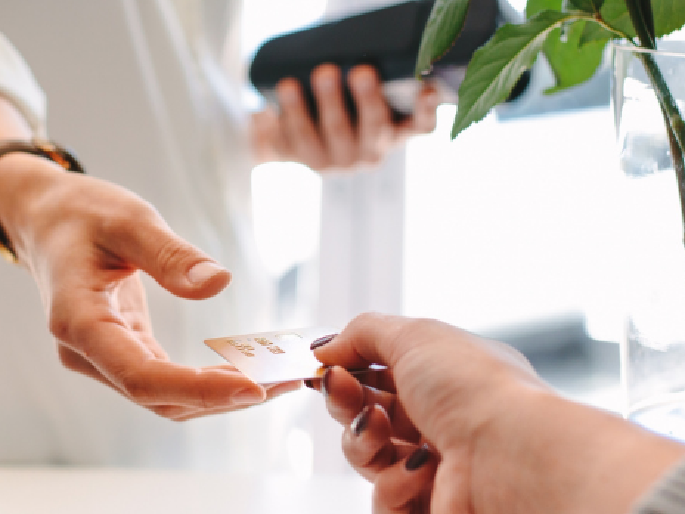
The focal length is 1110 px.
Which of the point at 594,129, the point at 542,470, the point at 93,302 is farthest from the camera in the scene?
the point at 594,129

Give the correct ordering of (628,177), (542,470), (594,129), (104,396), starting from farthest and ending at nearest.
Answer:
(594,129) > (104,396) > (628,177) > (542,470)

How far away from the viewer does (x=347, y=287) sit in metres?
2.14

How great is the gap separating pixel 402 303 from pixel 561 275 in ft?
1.08

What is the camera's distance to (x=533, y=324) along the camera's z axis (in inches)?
91.0

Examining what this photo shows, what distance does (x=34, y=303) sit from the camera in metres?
1.17

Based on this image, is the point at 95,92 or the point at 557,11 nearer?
the point at 557,11

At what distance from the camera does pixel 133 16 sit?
1.15 meters

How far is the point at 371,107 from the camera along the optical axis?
4.07 feet

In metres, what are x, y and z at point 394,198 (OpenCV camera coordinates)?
(0.10, -0.11, 2.10)

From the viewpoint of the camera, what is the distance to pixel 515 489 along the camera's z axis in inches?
17.7

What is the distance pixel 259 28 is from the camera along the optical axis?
209 cm

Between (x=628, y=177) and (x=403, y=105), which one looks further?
(x=403, y=105)

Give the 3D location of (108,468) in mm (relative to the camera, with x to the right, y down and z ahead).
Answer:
(-235, 213, 1101)

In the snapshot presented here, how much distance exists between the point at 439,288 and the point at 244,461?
3.27ft

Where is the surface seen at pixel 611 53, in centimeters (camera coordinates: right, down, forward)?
(14, -10, 58)

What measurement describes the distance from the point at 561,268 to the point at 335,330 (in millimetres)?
1569

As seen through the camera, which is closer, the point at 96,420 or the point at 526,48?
the point at 526,48

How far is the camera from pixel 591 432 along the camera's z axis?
0.42 meters

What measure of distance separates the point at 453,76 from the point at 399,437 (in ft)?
2.06

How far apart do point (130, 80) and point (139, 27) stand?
56 mm

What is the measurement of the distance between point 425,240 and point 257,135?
3.03ft

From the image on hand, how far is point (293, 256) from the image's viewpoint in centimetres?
219
